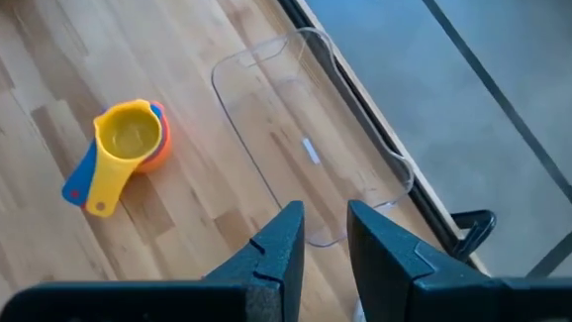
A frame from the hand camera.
How far is pixel (510, 237) from me, looking through this camera?
1453 millimetres
How far is pixel (272, 42) from me, looking through this camera?
533 millimetres
How far is pixel (445, 38) from me, looking through this camera?
1719 millimetres
How far is pixel (245, 223) from me, looking through this camera?
450 millimetres
How far is pixel (368, 50) from me, looking through this camera?
1588 millimetres
